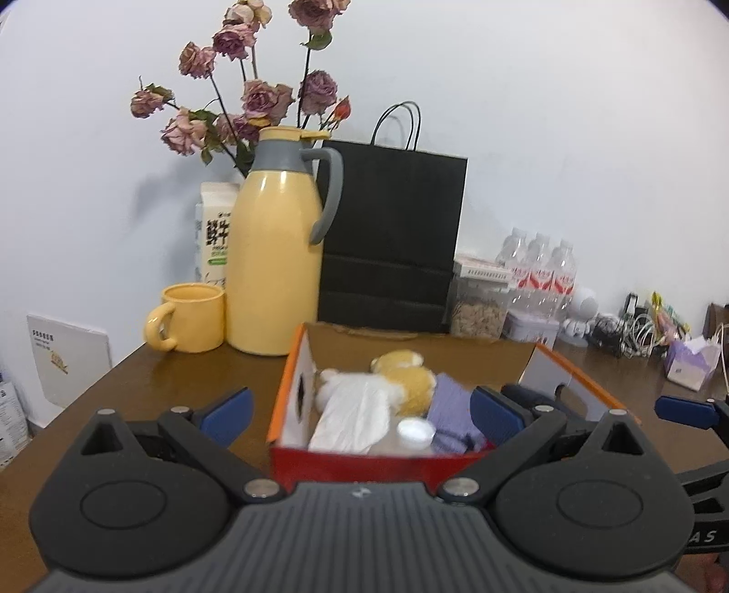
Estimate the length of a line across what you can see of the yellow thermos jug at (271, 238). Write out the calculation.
True size ≈ 12.8 cm
Edge pixels: (229, 230), (322, 249)
Size in the image = √((322 − 229)² + (249 − 230)²) = 95 px
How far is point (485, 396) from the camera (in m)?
0.123
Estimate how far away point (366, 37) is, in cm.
55.1
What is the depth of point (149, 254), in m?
0.673
